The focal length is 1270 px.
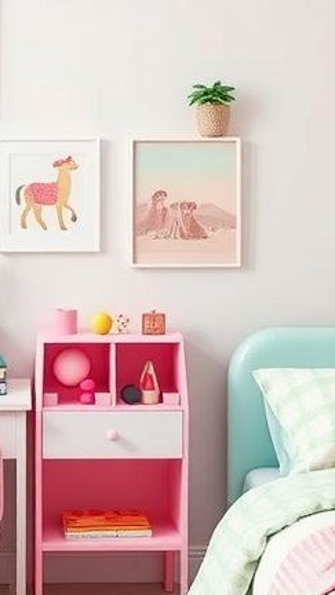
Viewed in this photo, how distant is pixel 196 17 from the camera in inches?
161

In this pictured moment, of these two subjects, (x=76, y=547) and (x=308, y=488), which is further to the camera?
(x=76, y=547)

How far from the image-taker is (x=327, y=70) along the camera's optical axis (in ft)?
13.6

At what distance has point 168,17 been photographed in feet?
13.4

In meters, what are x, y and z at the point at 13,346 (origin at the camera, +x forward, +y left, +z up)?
(4.15, 0.50, -0.16)

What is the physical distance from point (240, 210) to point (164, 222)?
0.81 feet

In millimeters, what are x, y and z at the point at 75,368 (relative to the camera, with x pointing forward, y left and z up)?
(3980, 288, -220)

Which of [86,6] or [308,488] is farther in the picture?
[86,6]

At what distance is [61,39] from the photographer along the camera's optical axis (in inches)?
160

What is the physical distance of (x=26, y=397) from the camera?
382 centimetres

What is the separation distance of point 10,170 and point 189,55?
69 cm

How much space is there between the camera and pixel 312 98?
416 centimetres

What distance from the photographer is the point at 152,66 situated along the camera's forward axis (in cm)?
409

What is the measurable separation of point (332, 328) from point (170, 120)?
0.85m

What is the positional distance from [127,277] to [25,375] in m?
0.46

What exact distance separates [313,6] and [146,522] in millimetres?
1732

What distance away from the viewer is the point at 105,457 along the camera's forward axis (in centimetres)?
389

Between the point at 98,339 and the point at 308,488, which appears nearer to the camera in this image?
the point at 308,488

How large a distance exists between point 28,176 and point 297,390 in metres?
1.10

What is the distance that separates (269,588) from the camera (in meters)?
2.95

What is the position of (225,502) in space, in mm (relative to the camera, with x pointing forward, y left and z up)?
(4283, -189, -673)
